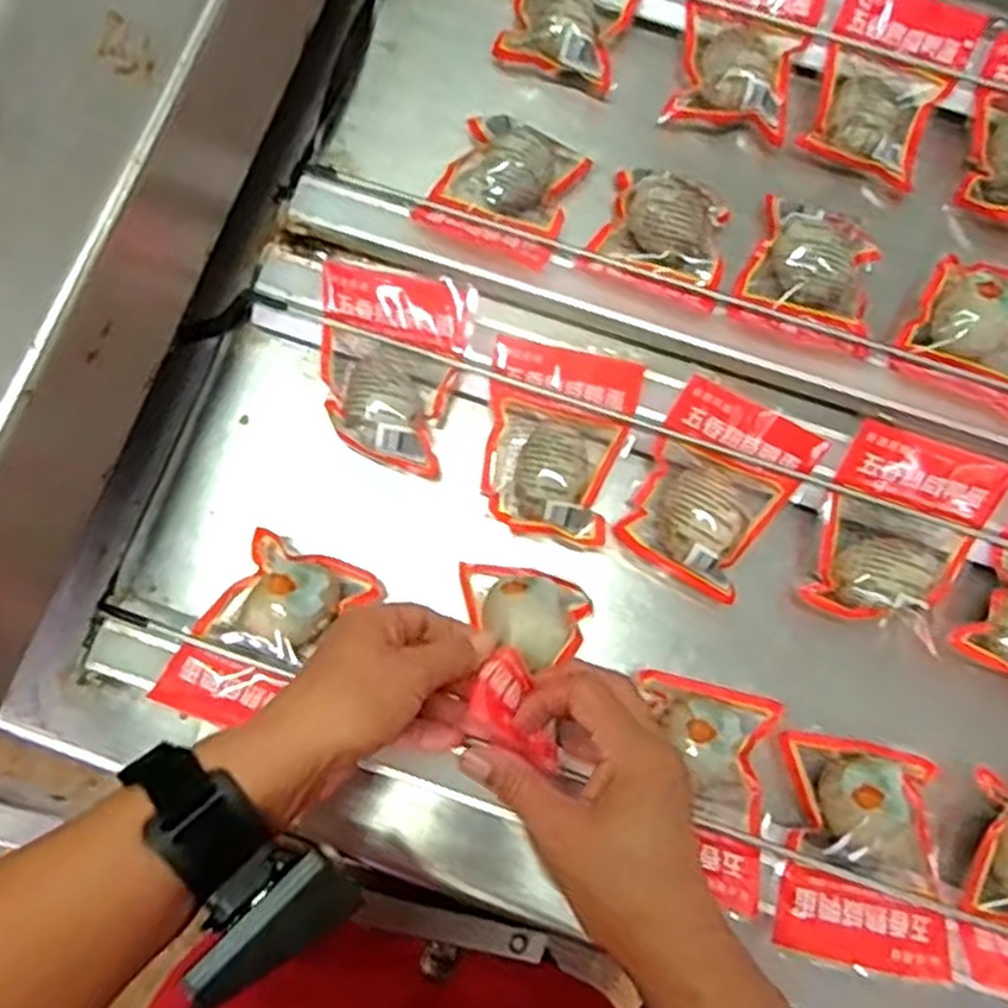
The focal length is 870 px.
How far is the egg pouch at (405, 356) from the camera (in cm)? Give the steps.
Opposite edges: (398, 269), (398, 470)
True size ≈ 11.9 cm
Size in pixels = 470 - 269 = 201 px
Depth = focal length × true size / size in pixels = 870 × 11.9 / 201 = 51.5 cm
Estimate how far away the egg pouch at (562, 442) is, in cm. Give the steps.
Opposite edges: (570, 348), (531, 535)
True size ≈ 11.3 cm
Size in pixels = √((570 - 531)² + (535 - 348)²) = 191 px
Depth = focal length × true size / size in pixels = 870 × 11.3 / 191 = 51.5 cm
